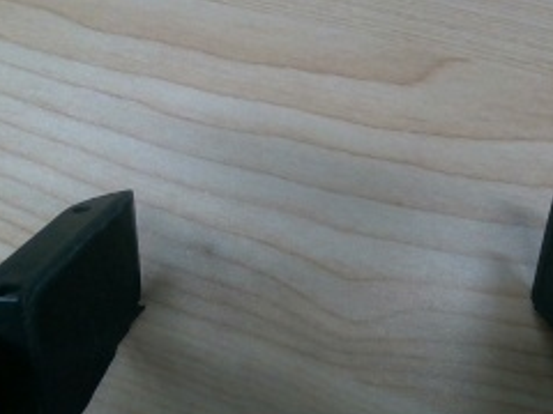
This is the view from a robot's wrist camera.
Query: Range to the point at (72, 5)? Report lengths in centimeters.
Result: 14.2 cm, roughly.
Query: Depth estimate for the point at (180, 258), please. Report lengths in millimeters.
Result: Its depth is about 107 mm.
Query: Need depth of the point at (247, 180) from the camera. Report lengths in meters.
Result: 0.115 m, roughly.
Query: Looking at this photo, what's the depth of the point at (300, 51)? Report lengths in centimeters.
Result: Around 13.2 cm.
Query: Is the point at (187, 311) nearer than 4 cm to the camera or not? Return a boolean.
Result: False
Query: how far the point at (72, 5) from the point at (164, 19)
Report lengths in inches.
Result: Looks like 1.1 in.
